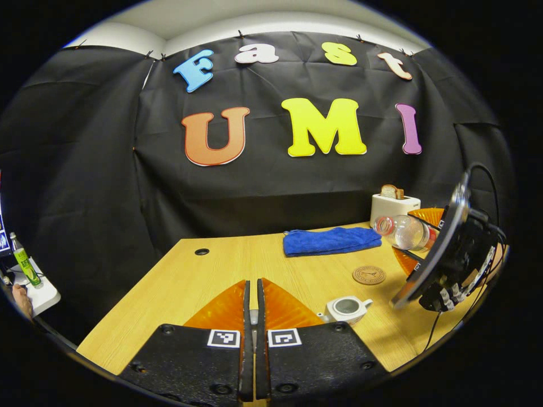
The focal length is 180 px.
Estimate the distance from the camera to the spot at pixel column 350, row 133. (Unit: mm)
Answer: 654
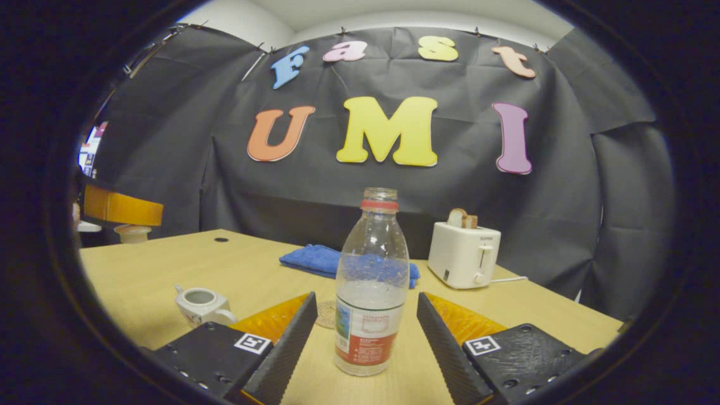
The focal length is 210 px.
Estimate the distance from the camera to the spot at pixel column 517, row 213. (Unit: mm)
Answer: 542
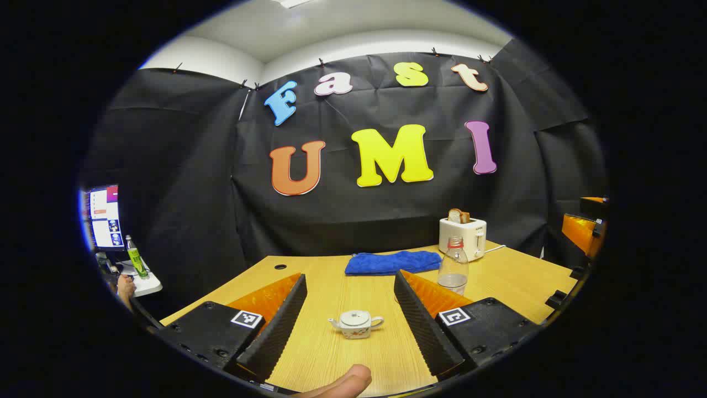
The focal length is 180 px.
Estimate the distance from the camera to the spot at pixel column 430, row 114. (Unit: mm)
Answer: 678
